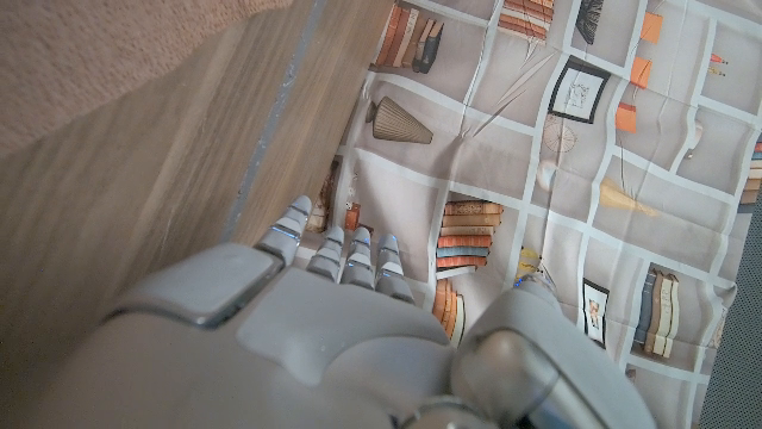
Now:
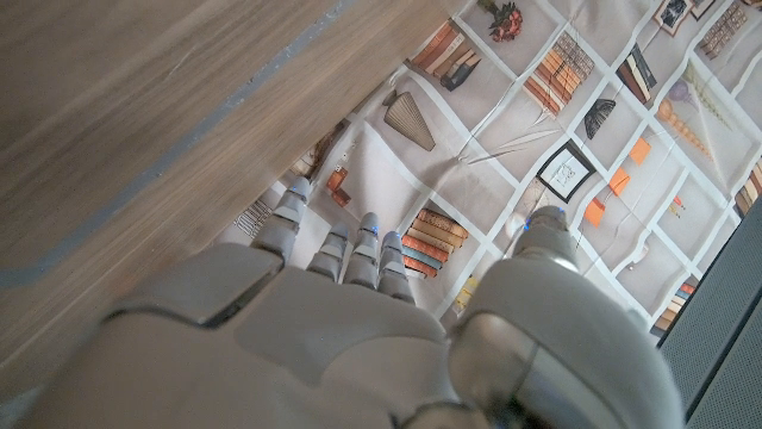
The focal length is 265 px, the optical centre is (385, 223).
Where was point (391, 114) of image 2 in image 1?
[378, 128]
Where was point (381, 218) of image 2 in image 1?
[409, 233]
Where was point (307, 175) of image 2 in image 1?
[323, 227]
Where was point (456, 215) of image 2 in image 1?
[483, 193]
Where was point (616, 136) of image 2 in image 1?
[618, 26]
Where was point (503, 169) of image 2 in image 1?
[511, 123]
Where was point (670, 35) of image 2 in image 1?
out of view
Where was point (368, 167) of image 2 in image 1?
[377, 190]
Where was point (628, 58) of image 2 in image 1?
out of view
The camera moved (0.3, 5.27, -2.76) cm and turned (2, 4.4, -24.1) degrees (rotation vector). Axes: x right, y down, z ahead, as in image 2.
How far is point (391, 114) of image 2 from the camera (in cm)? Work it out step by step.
Same point in image 1: (378, 128)
Lens distortion: small, but non-square pixels can throw off triangulation
Depth by eye ≈ 53.0 cm
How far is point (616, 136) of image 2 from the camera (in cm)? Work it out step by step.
Same point in image 1: (618, 26)
Lens distortion: small, but non-square pixels can throw off triangulation
Depth by eye ≈ 62.3 cm
